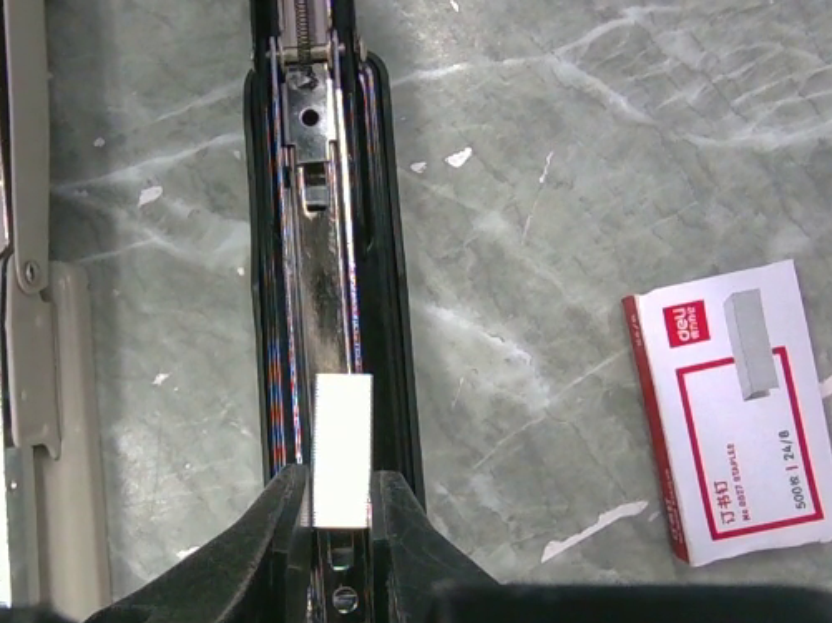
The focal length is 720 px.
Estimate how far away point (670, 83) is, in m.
0.18
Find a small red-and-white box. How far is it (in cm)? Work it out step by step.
Location: (724, 358)
Edge pixels: (708, 278), (762, 548)
Size in the image = √((762 − 708)² + (548 − 278)²) = 275 px
Actual size ≈ 6.6 cm
Distance from the camera = focal length × actual size ÷ size in the image = 720 × 6.6 ÷ 275 = 17.3 cm
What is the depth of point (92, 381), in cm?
19.1
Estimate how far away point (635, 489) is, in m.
0.19
